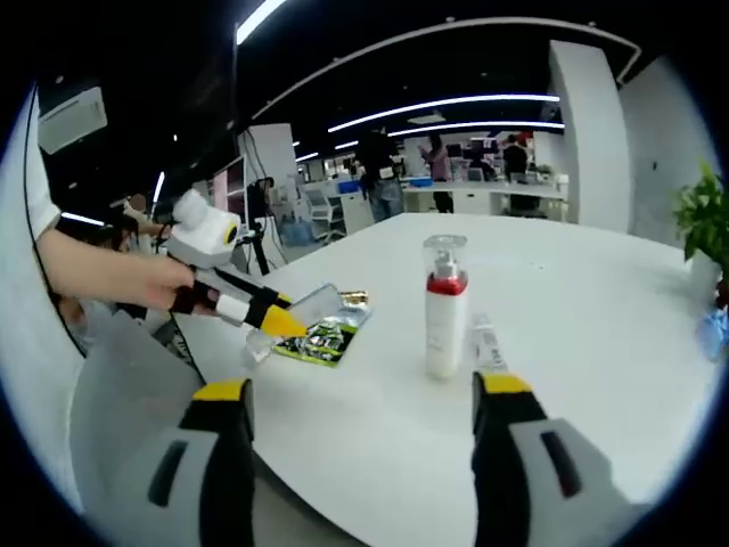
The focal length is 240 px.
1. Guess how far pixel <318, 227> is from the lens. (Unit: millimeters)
3785
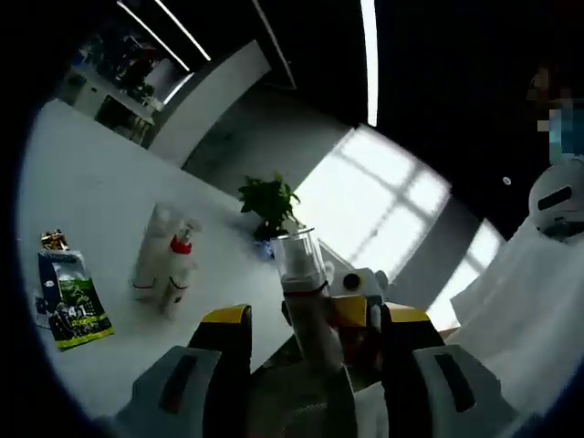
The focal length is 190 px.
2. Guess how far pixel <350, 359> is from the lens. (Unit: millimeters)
209
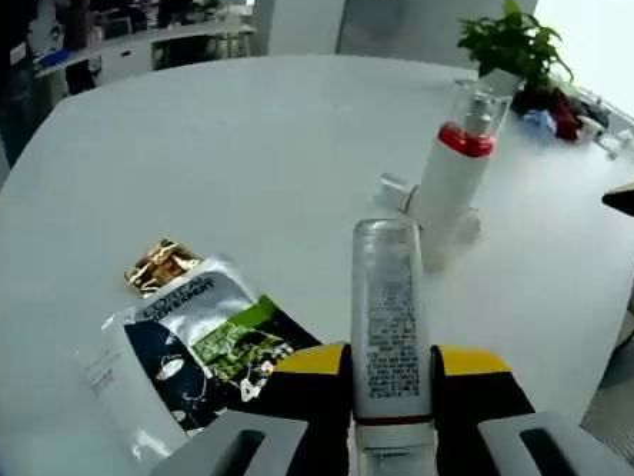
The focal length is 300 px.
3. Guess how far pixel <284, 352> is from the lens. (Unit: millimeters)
201
